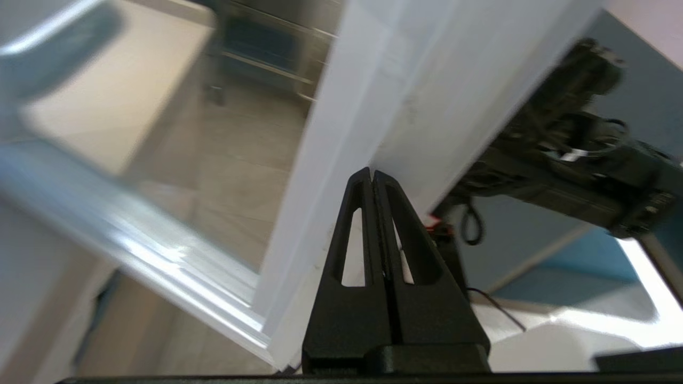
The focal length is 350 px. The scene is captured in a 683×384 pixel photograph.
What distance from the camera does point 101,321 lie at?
28.75 inches

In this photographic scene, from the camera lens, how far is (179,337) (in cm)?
115.7

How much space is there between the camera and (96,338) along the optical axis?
716 millimetres

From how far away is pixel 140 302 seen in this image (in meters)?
0.857

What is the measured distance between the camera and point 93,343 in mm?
707

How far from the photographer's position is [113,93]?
480mm

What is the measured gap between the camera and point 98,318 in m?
0.711
